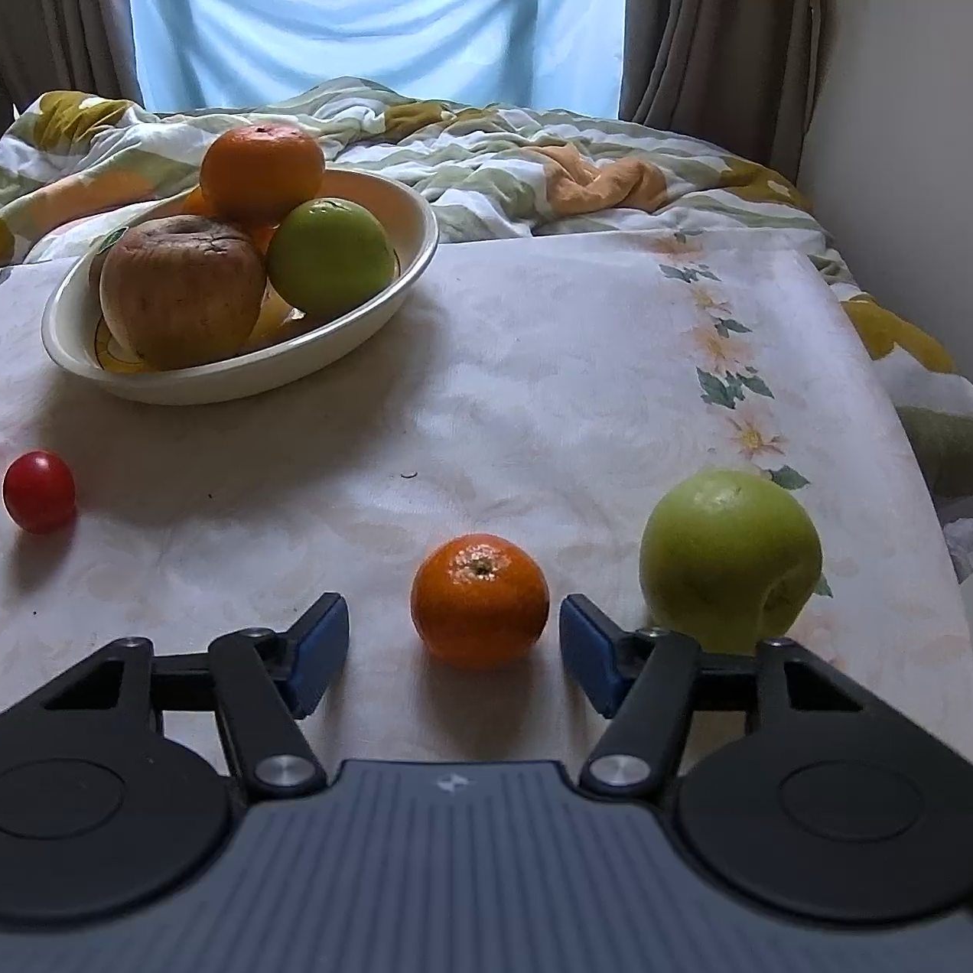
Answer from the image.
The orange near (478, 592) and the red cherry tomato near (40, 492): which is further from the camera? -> the red cherry tomato
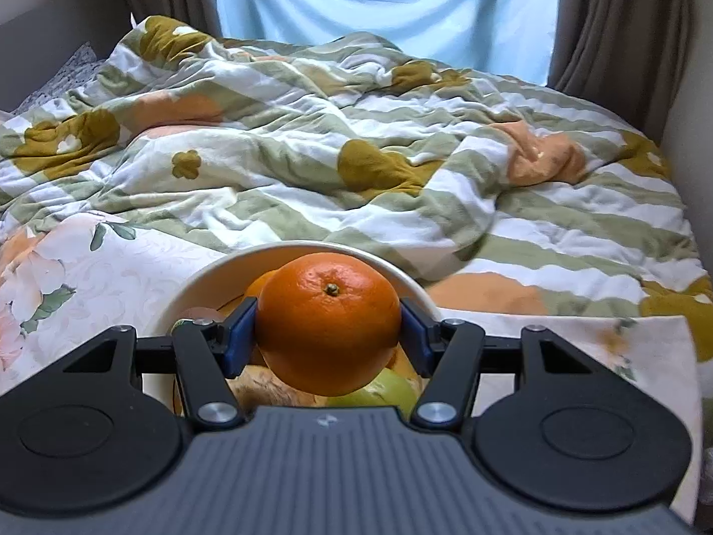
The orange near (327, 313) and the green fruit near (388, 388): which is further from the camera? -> the green fruit
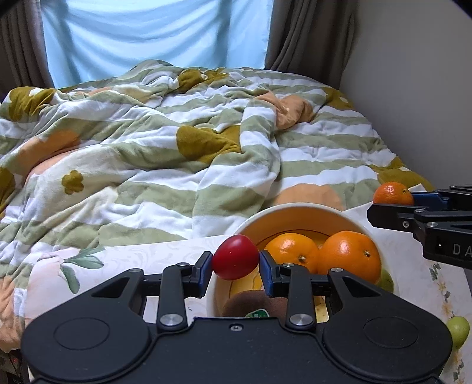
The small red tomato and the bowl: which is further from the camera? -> the bowl
